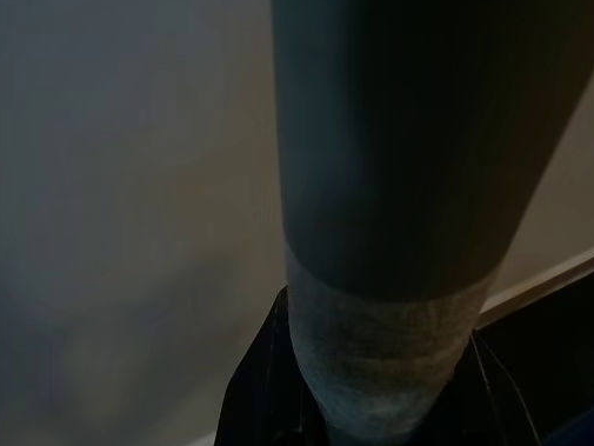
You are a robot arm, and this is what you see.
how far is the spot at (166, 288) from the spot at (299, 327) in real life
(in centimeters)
29.9
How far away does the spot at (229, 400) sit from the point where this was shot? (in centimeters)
7.0
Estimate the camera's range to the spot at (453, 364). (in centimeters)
6.2
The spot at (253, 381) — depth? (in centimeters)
7.0
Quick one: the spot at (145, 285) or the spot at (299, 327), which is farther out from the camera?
spot at (145, 285)
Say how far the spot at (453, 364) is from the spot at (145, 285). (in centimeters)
30.1
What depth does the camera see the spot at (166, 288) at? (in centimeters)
34.5
